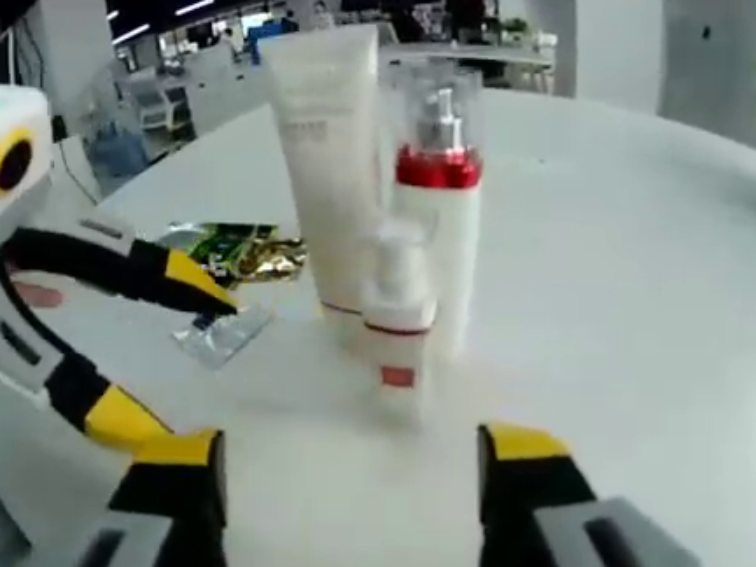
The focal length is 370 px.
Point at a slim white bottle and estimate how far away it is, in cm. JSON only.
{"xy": [438, 163], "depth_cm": 14.5}
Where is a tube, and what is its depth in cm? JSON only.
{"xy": [322, 72], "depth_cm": 14.3}
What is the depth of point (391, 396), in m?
0.165
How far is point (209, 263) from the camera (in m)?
0.331
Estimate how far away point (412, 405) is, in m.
0.166
